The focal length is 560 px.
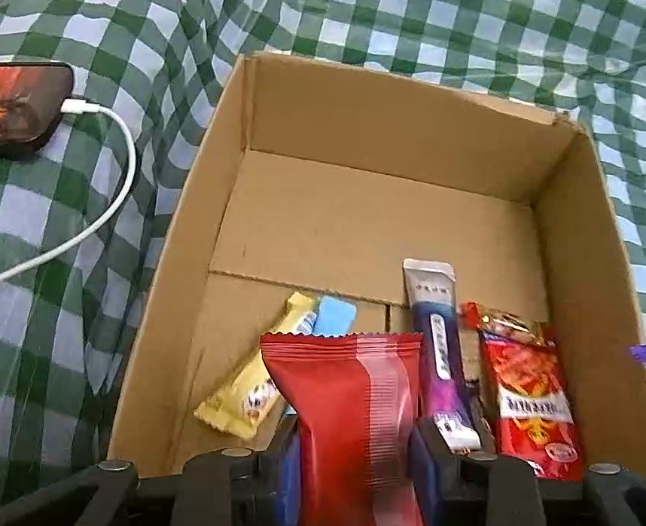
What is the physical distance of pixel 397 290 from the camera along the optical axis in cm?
41.8

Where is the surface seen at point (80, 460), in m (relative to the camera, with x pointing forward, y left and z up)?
(0.307, 0.151, -0.118)

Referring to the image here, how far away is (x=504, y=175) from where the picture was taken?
46.6cm

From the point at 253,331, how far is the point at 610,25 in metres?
0.589

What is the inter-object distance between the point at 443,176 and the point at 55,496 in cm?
44.1

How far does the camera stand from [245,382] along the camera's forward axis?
33.4 centimetres

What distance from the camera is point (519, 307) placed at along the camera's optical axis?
1.376 feet

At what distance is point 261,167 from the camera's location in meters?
0.471

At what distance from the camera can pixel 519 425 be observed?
0.338 metres

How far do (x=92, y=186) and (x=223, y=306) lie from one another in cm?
12.4

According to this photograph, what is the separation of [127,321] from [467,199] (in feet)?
0.991

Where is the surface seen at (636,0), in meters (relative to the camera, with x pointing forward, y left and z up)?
(0.578, -0.392, 0.344)

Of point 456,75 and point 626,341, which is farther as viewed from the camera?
point 456,75

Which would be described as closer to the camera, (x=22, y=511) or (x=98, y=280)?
(x=22, y=511)

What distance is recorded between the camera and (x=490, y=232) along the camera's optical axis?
1.520 feet

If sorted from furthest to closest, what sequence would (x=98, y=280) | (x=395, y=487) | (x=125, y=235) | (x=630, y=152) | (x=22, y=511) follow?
(x=630, y=152) > (x=125, y=235) > (x=98, y=280) > (x=395, y=487) > (x=22, y=511)

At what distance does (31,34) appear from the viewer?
0.348 m

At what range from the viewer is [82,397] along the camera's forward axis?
0.317 metres

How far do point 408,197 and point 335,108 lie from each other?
3.94 inches

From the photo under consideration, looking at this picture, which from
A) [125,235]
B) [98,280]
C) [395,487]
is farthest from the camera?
[125,235]

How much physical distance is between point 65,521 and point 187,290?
270 millimetres

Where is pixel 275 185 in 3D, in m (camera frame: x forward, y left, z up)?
(0.461, 0.039, 0.064)
